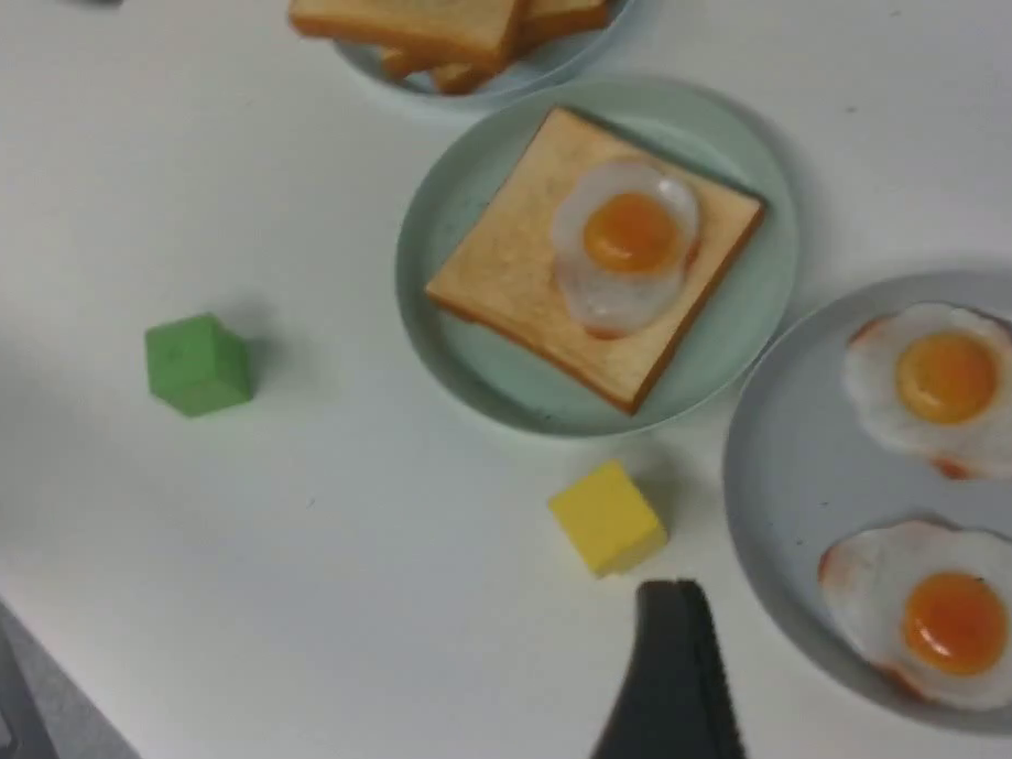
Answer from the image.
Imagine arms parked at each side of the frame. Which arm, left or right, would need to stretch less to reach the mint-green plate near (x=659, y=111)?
right

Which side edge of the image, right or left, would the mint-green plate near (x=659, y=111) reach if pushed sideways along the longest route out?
left

